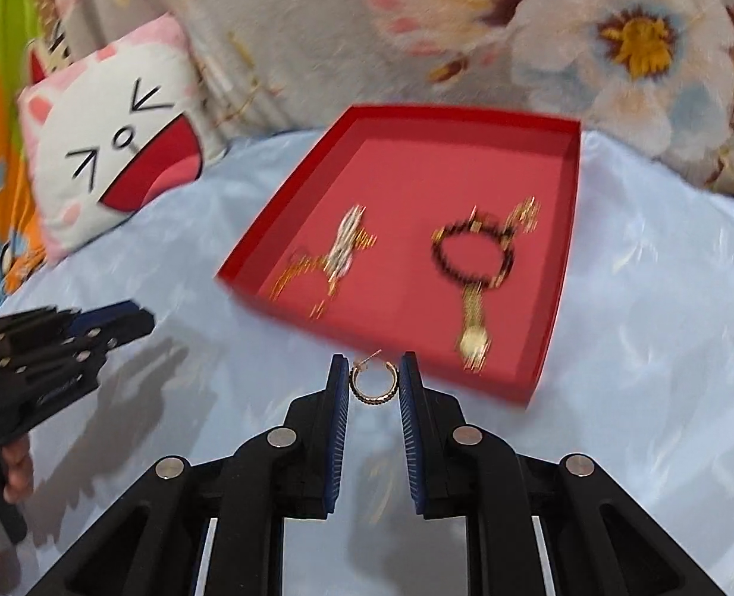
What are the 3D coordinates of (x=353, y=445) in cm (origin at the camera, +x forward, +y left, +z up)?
(21.4, 0.9, -9.1)

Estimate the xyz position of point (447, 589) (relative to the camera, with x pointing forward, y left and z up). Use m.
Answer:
(0.145, -0.040, -0.153)

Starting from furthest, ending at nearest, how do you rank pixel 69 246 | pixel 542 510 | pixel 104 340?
1. pixel 69 246
2. pixel 104 340
3. pixel 542 510

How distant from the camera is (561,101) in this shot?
281mm

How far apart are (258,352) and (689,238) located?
1.177ft

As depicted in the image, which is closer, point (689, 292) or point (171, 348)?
point (689, 292)

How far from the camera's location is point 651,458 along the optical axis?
0.153 meters

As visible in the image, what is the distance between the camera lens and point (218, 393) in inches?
10.06

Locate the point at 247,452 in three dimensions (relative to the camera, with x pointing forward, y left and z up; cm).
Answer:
(7.4, 2.7, -3.5)

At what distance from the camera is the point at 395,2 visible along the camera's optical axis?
269 mm

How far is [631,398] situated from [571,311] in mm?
76

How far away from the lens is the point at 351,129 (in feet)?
1.228

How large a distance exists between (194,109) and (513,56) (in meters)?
0.480

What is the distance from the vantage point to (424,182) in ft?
1.087

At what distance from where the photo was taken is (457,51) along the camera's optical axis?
291 mm

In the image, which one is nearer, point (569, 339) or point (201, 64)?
point (569, 339)

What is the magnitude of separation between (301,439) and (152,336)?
29.5 cm

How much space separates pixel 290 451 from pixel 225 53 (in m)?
0.560

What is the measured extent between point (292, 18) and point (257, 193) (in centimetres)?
22.0

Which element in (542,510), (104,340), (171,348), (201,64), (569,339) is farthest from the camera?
(201,64)

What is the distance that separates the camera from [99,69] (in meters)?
0.389

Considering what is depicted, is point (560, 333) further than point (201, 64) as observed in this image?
No

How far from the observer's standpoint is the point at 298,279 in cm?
31.2
